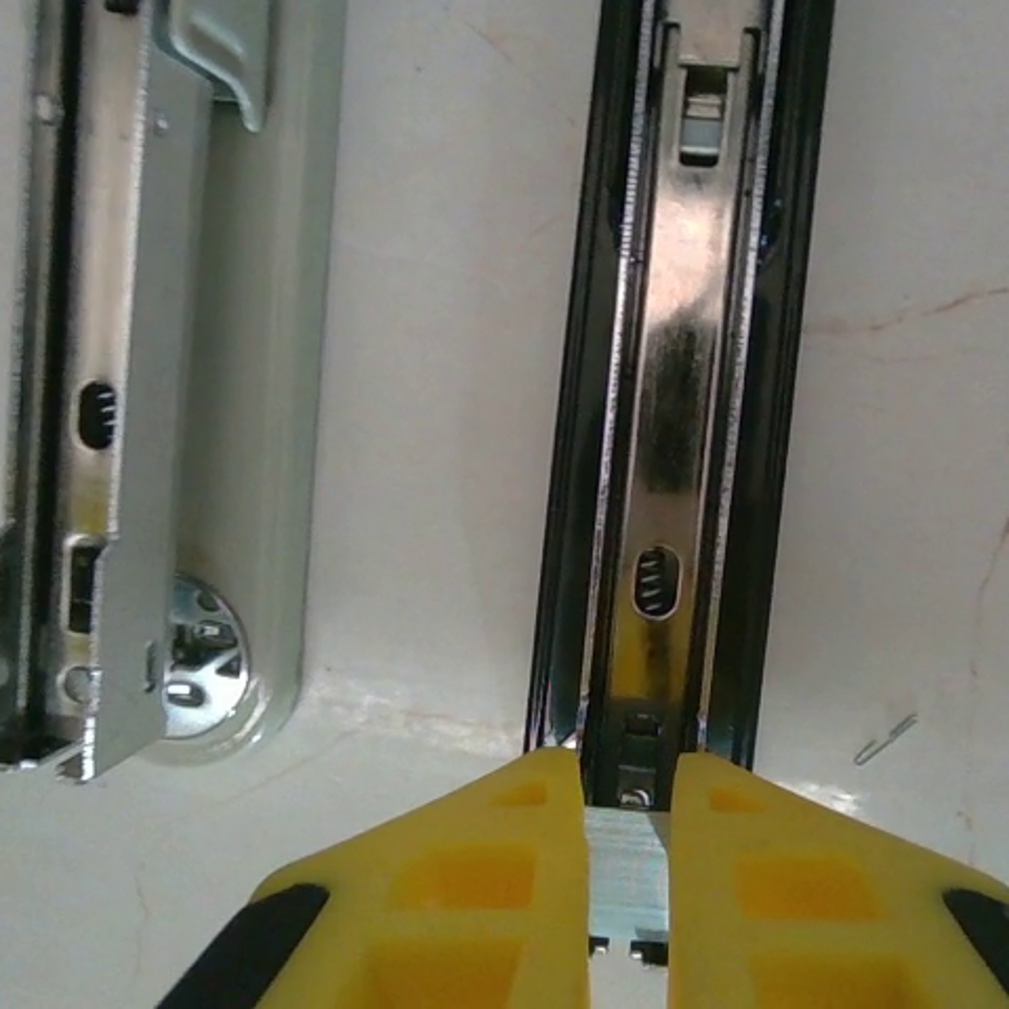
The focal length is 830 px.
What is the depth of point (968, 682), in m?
0.128
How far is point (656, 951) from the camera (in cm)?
10.5
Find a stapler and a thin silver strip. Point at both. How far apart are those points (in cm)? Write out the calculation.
Stapler: pixel (669, 421), depth ≈ 9.9 cm
Thin silver strip: pixel (627, 877), depth ≈ 10.0 cm
Offset across the image ≈ 5.5 cm
Depth offset = 10.0 - 9.9 = 0.1 cm
Distance = √(offset across the image² + depth offset²) = √(5.5² + 0.1²) = 5.5 cm
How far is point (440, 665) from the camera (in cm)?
13.7
